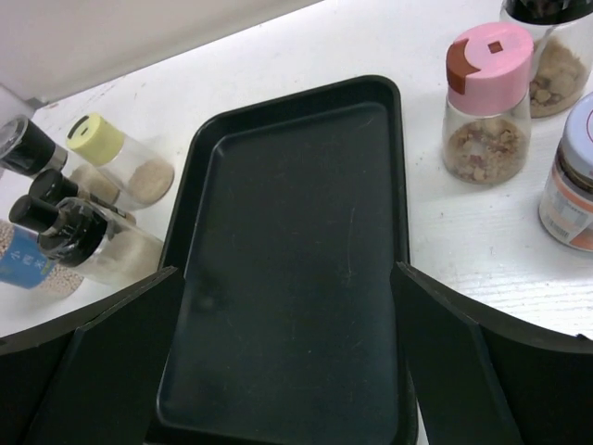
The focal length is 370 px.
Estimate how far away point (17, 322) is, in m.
0.45
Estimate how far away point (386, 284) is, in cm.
28.6
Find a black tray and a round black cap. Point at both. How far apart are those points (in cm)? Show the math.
Black tray: pixel (287, 236), depth ~ 34.4 cm
Round black cap: pixel (31, 213), depth ~ 28.0 cm
Offset across the image ~ 19.8 cm
Depth offset = 34.4 - 28.0 = 6.4 cm
Straight-line distance = sqrt(offset across the image**2 + depth offset**2) = sqrt(19.8**2 + 6.4**2) = 20.8 cm
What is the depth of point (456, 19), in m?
0.38
